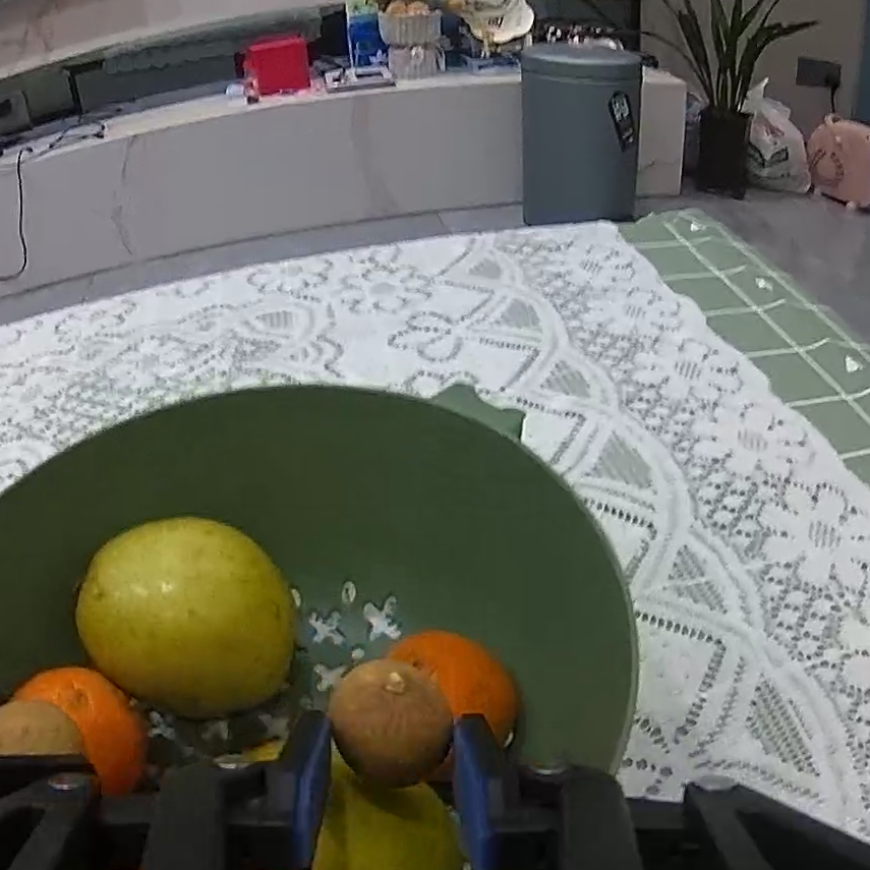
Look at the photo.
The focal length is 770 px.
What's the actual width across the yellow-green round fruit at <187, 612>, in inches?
3in
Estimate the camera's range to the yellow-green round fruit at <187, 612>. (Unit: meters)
0.22m
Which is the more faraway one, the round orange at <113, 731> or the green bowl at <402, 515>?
the green bowl
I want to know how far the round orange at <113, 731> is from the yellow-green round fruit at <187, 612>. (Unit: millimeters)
41mm
